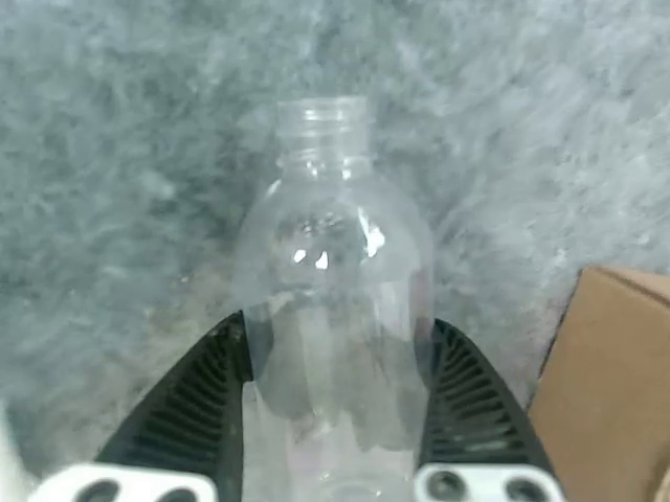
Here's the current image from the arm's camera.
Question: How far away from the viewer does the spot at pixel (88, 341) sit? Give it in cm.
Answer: 12.2cm

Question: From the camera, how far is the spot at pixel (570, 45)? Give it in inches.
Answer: 4.6in

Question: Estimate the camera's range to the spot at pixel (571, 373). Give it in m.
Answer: 0.139m

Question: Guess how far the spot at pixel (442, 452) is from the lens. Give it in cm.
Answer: 8.4cm

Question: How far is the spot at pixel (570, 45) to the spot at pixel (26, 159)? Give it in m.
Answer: 0.131m

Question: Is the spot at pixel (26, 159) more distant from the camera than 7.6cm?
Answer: yes

